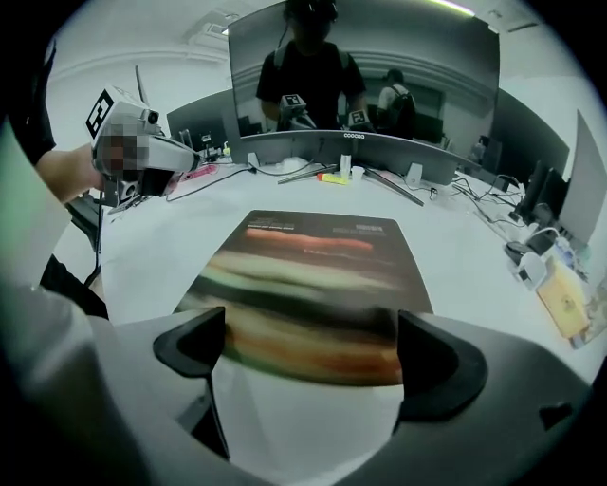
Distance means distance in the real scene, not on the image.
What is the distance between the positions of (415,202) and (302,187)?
0.254 meters

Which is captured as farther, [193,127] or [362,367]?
[193,127]

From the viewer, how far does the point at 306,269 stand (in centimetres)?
14.5

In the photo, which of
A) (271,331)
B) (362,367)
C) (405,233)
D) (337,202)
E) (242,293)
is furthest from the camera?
(337,202)

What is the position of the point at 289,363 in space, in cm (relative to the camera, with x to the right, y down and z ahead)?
(-1.1, 8.5, 8.3)

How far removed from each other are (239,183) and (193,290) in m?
0.343

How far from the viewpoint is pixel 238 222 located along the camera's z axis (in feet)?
0.729

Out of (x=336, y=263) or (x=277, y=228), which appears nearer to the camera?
(x=336, y=263)

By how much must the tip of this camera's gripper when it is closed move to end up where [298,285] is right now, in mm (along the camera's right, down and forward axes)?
(1, -12, 25)

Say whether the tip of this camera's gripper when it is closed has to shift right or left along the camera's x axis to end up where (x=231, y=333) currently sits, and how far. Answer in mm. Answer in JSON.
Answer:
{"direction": "left", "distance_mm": 52}

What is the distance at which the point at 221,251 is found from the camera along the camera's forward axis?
0.169m

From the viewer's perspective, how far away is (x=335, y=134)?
0.271 meters

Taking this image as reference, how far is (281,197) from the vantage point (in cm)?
28.1

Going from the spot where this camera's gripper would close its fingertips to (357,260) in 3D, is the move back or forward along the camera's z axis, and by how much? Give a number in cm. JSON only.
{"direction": "forward", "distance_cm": 4.3}

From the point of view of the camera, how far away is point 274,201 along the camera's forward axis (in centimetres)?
27.0

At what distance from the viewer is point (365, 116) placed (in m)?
0.225

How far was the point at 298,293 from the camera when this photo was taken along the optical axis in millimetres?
124

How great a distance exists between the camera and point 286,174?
0.388 m

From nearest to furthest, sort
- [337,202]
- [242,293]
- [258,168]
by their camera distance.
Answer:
[242,293] → [337,202] → [258,168]

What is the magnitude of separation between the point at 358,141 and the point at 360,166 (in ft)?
0.258

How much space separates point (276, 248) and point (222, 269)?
0.067 m

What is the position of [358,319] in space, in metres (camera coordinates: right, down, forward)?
(0.044, 0.063, 0.104)

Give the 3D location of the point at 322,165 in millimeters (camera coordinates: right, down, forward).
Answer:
(59, -252, 437)

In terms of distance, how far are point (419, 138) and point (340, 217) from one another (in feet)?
0.846

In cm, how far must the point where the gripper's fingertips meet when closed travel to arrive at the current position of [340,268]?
6.3

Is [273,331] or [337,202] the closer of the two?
[273,331]

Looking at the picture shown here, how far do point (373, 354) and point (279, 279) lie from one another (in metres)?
0.103
